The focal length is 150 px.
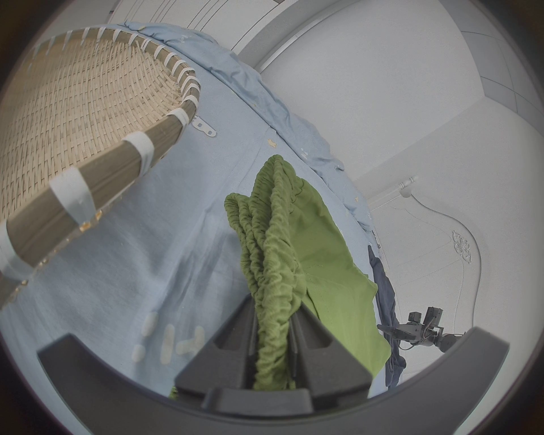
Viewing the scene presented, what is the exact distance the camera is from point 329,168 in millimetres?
536

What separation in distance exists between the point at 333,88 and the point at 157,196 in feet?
5.253

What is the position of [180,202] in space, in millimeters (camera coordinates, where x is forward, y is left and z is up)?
(114, 79, 13)

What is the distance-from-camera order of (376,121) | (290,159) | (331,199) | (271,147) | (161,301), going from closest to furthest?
(161,301) → (271,147) → (290,159) → (331,199) → (376,121)

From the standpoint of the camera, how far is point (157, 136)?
0.042 metres

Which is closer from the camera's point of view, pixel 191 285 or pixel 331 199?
pixel 191 285

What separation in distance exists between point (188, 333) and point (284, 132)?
1.686 feet

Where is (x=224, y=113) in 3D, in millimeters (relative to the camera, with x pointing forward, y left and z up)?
(246, 94, 206)

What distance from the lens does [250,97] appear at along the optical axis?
381 mm

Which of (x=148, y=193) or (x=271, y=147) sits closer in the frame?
(x=148, y=193)

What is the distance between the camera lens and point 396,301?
64.4cm

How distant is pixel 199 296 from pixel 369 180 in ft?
6.102

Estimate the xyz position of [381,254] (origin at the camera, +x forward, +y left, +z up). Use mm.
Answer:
(856, -757, -254)

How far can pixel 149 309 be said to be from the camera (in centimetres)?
6.3

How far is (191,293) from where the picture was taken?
89 mm

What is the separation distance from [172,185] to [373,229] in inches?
50.68

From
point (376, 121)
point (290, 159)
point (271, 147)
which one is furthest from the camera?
point (376, 121)

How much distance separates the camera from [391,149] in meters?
1.281

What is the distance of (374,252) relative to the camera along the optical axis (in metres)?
0.744

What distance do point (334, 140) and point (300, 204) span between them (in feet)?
5.191

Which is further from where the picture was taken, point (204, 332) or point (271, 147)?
point (271, 147)

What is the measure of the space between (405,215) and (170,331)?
135.2 centimetres

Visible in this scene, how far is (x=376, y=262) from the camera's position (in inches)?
21.80
